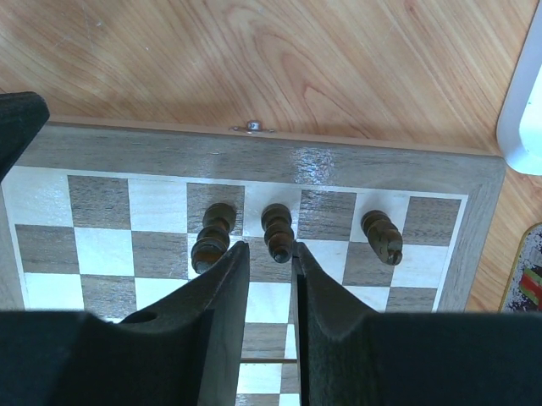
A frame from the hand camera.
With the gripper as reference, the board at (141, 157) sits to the left.
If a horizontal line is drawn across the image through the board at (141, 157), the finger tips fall below it.
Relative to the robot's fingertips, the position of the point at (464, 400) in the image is lower.
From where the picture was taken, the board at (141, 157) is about 19cm away.
